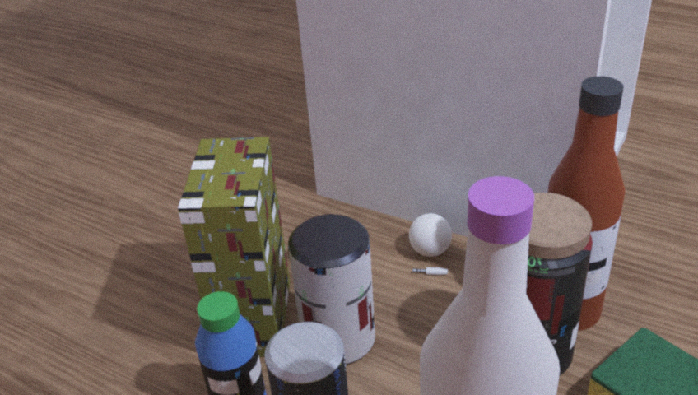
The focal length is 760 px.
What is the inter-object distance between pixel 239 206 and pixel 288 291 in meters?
0.185

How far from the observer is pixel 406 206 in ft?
2.657

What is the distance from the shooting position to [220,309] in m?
0.568

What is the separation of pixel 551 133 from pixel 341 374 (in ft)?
0.996

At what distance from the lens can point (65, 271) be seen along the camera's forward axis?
31.02 inches

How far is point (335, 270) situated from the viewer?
23.42 inches

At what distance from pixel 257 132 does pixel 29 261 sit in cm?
31.8

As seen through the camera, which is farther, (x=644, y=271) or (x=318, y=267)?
(x=644, y=271)

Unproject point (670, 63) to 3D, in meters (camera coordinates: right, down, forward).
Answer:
(0.445, -0.185, 1.059)

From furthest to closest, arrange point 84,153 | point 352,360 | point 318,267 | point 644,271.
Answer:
point 84,153, point 644,271, point 352,360, point 318,267

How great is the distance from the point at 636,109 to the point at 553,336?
477 mm

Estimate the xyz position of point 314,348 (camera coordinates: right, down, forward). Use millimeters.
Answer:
(-23, 100, 507)

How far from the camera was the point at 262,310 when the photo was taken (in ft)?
2.108

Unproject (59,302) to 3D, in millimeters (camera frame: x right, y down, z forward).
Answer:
(-284, 103, 751)

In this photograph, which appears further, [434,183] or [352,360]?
[434,183]

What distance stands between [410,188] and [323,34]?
7.13 inches

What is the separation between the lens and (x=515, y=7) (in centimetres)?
62.5

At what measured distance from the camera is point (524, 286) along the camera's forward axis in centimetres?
37.8

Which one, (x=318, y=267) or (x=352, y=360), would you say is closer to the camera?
(x=318, y=267)

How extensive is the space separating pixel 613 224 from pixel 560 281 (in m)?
0.086

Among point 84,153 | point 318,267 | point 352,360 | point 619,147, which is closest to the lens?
point 318,267

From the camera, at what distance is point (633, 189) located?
839mm

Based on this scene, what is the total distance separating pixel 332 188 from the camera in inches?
33.43
